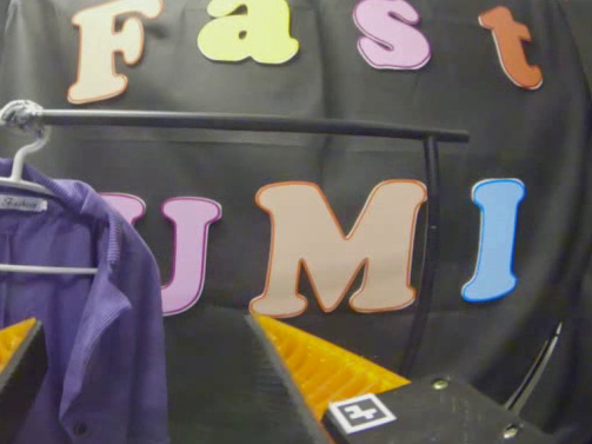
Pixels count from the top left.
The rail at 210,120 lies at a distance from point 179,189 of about 40.7 cm.
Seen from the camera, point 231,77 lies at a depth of 77.6 cm.
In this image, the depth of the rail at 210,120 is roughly 36.5 cm.
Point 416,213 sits 77.3 cm from the camera.
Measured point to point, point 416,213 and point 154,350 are 57.7 cm apart.
